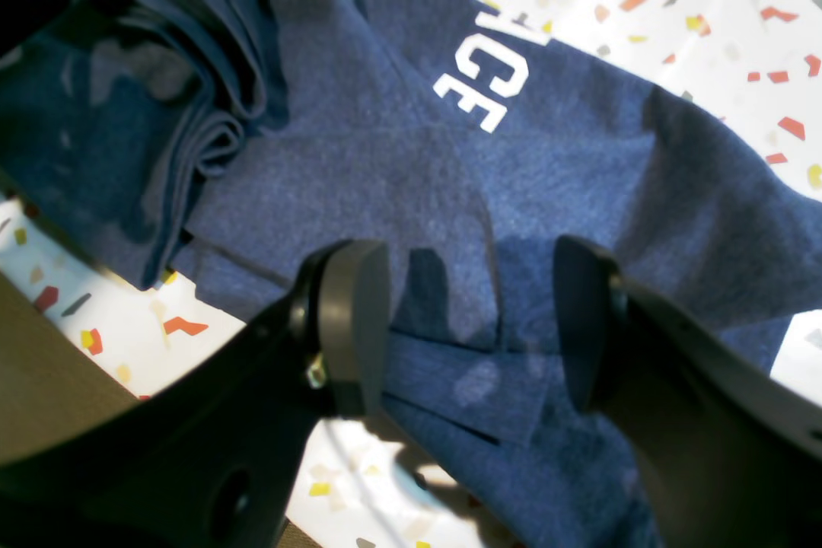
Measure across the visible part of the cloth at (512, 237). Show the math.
Actual size ≈ 18.6 cm
Opposite edges: (393, 416), (622, 72)
Size in pixels = sqrt((622 - 393)^2 + (416 - 72)^2) = 413 px
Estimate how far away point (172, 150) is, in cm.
18.6
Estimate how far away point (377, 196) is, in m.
0.169
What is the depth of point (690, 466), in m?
0.064
